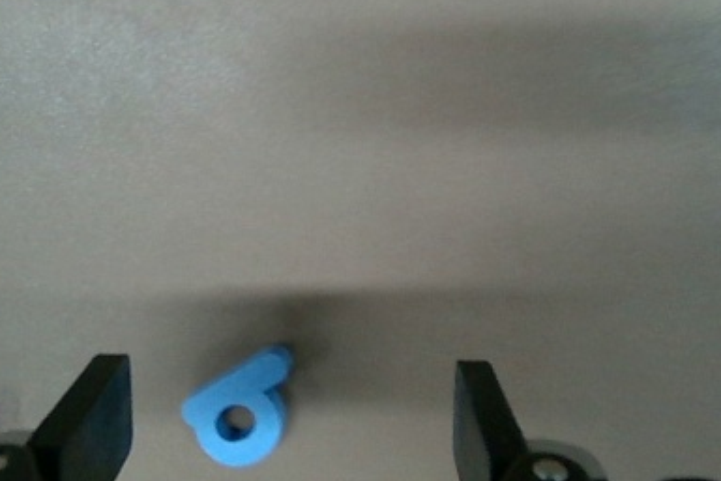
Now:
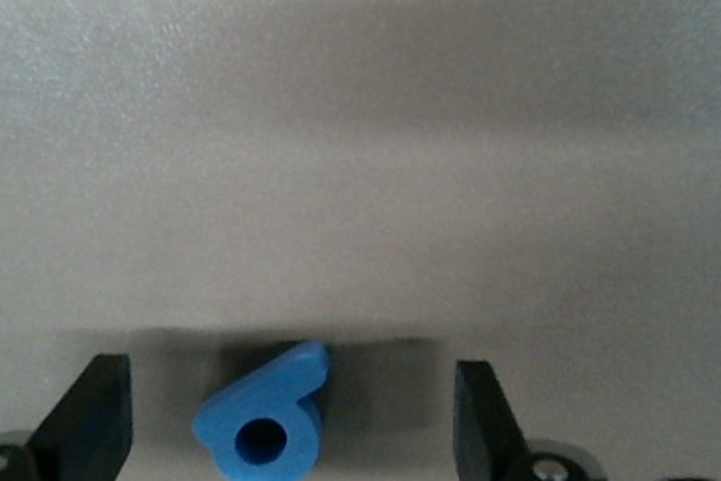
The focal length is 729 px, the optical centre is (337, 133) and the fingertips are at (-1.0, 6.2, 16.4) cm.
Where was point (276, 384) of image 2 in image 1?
[247, 378]
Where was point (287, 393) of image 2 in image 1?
[256, 385]
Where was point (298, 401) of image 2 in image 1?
[265, 391]
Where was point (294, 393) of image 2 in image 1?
[262, 386]
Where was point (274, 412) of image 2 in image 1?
[245, 400]
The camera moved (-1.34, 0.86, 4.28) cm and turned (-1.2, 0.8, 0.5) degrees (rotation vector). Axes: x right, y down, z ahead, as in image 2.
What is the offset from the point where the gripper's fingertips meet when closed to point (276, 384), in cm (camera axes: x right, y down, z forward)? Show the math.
Same point in image 1: (247, 378)
Lens distortion: small
With the camera's turn undone = (247, 378) rotated by (1.2, -0.8, -0.5) degrees = (239, 362)
Parallax in x = 239 − 276 = -37 px
Pixels from centre = 239 − 337 = -98 px
Depth = (focal length × move right − pixels from centre × move ahead) ÷ parallax = (729 × (-1.34) − (-98) × 4.28) ÷ (-37) = (-976.86 − (-419.44)) ÷ (-37) = -557.42 ÷ (-37) = 15.1 cm
Right of the camera = (x − centre x) × depth ÷ focal length = (276 − 337) × 15.1 ÷ 729 = -1.3 cm
Down from the camera = (y − centre y) × depth ÷ focal length = (384 − 133) × 15.1 ÷ 729 = 5.2 cm
Offset = (right, down, depth) − fingertips = (-1.3, 5.2, 15.1) − (-1.0, 6.2, 16.4) = (-0.3, -1.0, -1.3) cm
Between the fingers? maybe
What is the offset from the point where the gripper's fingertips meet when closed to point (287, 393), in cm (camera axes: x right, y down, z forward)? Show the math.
Same point in image 1: (256, 385)
Lens distortion: small
With the camera's turn undone = (256, 385) rotated by (1.2, -0.8, -0.5) degrees = (248, 369)
Parallax in x = 248 − 287 = -39 px
Pixels from centre = 248 − 337 = -89 px
Depth = (focal length × move right − pixels from centre × move ahead) ÷ parallax = (729 × (-1.34) − (-89) × 4.28) ÷ (-39) = (-976.86 − (-380.92)) ÷ (-39) = -595.94 ÷ (-39) = 15.3 cm
Right of the camera = (x − centre x) × depth ÷ focal length = (287 − 337) × 15.3 ÷ 729 = -1.0 cm
Down from the camera = (y − centre y) × depth ÷ focal length = (393 − 133) × 15.3 ÷ 729 = 5.5 cm
Offset = (right, down, depth) − fingertips = (-1.0, 5.5, 15.3) − (-1.0, 6.2, 16.4) = (0.0, -0.7, -1.1) cm
Between the fingers? yes
